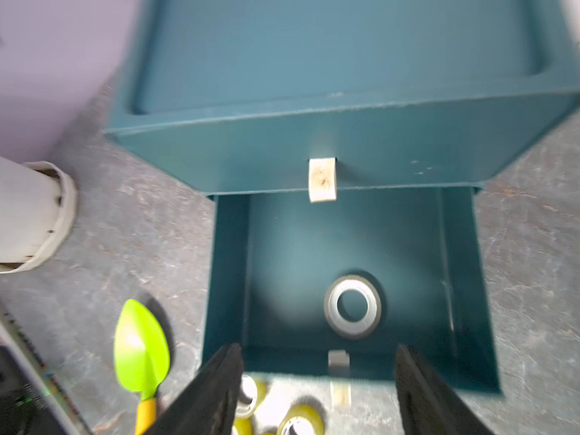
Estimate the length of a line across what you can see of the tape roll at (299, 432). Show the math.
Real span ~ 4.6 cm
Edge pixels: (278, 427), (323, 427)
Span in pixels = 323 - 278 = 45 px
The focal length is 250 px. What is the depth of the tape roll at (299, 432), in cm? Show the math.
Depth = focal length * real span / span in pixels = 250 * 4.6 / 45 = 25.6 cm
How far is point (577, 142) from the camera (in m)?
0.290
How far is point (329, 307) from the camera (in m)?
0.222
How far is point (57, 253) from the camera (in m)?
0.373
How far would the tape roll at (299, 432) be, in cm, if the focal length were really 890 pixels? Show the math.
Depth = focal length * real span / span in pixels = 890 * 4.6 / 45 = 91.0 cm
